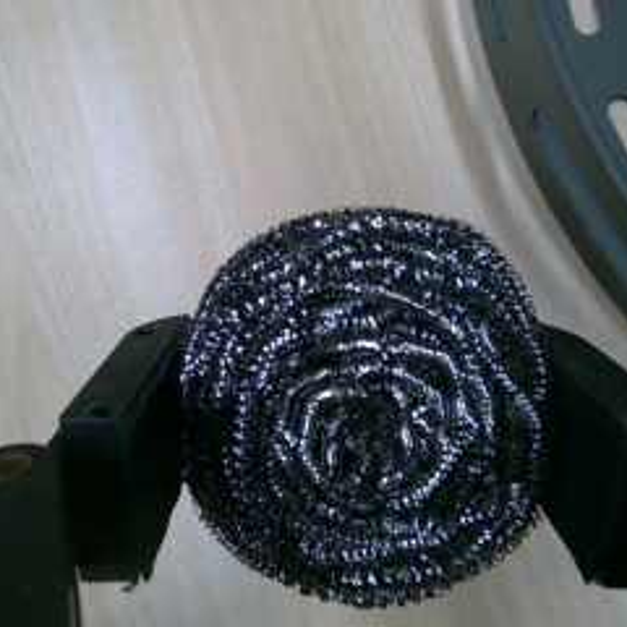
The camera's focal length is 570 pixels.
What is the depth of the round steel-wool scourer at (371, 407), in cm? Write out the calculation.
Actual size ~ 5.0 cm
Opposite edges: (189, 407), (542, 407)
Size in the image = 542 - 189 = 353 px
Depth = focal length * actual size / size in the image = 570 * 5.0 / 353 = 8.1 cm
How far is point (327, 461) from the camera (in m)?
0.079
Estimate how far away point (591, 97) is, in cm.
16.6
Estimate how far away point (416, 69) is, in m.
0.173
